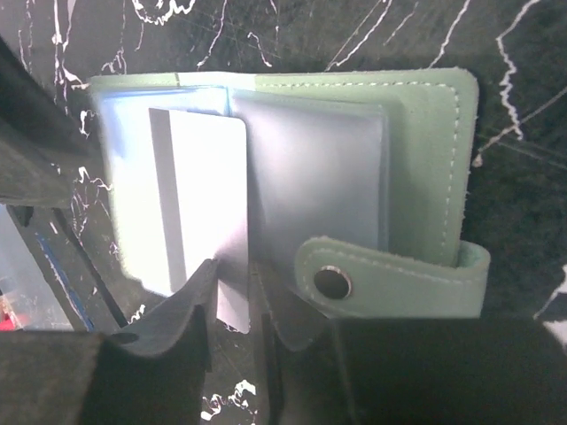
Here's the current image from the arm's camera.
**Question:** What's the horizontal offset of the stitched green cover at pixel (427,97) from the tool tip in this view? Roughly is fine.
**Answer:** Right 5 centimetres

